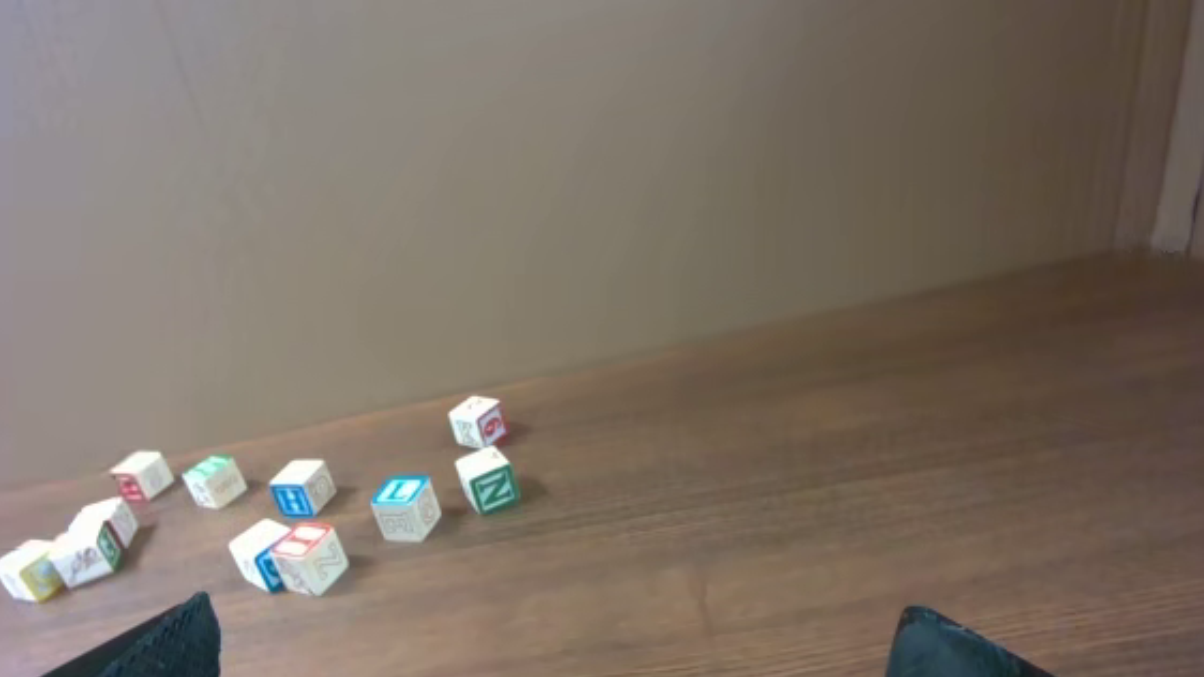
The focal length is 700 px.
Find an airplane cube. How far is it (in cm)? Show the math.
Position in the image: (405, 510)
Edge pixels: (396, 479), (416, 540)
Span in the image = sqrt((416 - 396)^2 + (540 - 479)^2) = 64 px
Real span ≈ 4.1 cm
Depth = focal length * real span / span in the image = 700 * 4.1 / 64 = 44.8 cm
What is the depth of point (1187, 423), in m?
0.390
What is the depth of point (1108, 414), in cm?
41.1
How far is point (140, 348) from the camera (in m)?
0.624
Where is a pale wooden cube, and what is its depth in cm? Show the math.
Position in the image: (249, 547)
Edge pixels: (253, 582), (262, 521)
Span in the image = sqrt((262 - 253)^2 + (582 - 521)^2) = 62 px
Real span ≈ 3.8 cm
Depth = focal length * real span / span in the image = 700 * 3.8 / 62 = 42.9 cm
